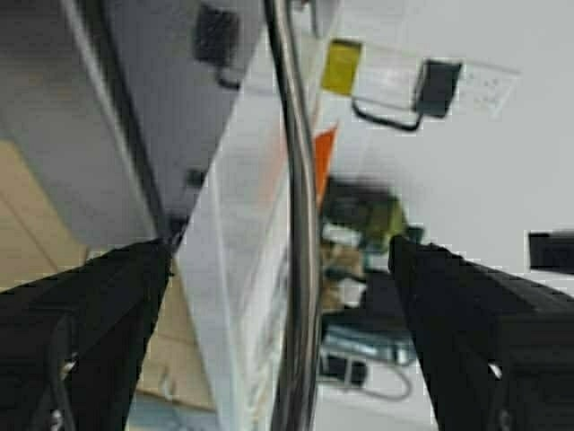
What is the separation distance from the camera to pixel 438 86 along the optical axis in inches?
33.28

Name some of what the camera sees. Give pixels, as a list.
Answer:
- vertical metal bar [297, 215]

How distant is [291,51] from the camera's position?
18.4cm

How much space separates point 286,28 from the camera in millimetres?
183

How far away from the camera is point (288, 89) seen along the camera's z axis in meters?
0.183

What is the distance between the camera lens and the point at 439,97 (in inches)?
33.53

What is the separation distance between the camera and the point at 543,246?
0.381 metres
